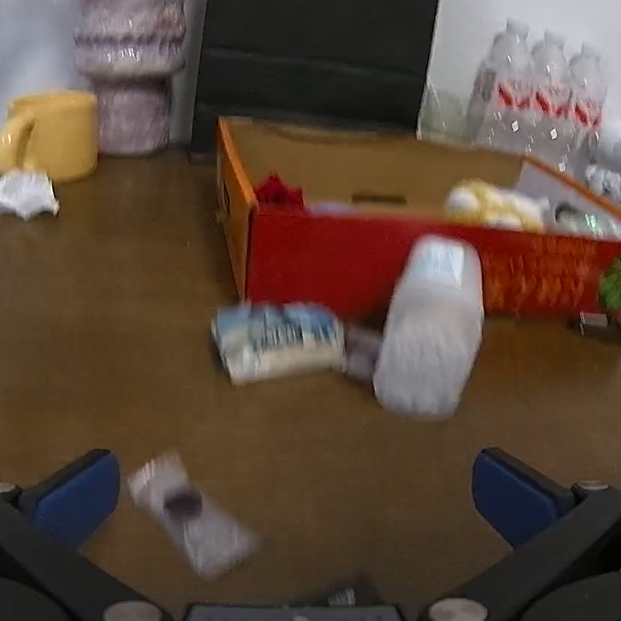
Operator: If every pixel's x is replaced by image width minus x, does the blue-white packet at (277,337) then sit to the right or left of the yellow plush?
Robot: right
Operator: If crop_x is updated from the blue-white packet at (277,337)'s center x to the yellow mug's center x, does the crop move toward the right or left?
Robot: left
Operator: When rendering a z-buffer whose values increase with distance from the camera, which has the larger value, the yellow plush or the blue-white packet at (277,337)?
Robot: the yellow plush
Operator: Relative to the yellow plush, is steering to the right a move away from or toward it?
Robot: toward
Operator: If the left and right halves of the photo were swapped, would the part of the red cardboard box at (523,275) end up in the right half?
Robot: no
